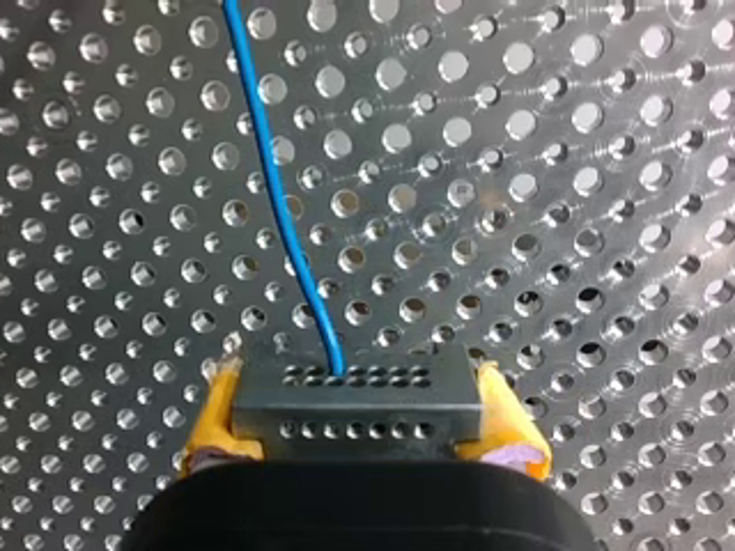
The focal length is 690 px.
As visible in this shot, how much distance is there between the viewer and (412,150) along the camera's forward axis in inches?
9.13

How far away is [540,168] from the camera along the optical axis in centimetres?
22.8

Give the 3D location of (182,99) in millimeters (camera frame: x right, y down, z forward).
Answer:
(-63, -60, 237)

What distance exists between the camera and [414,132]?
0.230 meters

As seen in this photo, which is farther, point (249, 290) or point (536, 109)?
point (249, 290)

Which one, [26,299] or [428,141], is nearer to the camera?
[428,141]

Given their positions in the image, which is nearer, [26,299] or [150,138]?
[150,138]

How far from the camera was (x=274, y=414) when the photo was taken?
11.2cm

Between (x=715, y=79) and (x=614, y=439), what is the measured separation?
4.96 inches

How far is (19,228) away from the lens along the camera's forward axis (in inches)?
10.23

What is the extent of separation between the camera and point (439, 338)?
253mm

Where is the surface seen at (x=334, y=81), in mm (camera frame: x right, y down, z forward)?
(-11, -64, 229)

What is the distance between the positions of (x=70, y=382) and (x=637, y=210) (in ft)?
0.737

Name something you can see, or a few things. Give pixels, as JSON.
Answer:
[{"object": "dark connector block", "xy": [357, 384]}, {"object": "blue cable", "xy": [281, 216]}]

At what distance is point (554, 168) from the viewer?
22.8 cm

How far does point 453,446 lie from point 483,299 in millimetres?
137

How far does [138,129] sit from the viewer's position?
0.803 feet

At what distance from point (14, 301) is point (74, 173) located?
0.060 m
